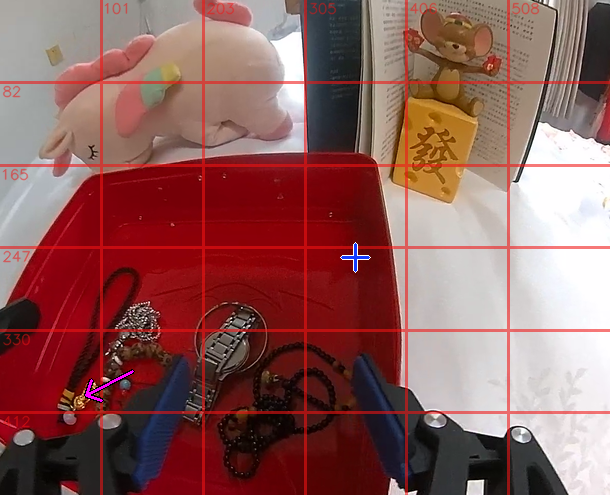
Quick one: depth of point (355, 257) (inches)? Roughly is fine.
9 inches.

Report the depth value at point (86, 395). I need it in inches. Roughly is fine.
6 inches.

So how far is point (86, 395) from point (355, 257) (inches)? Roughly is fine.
9 inches.

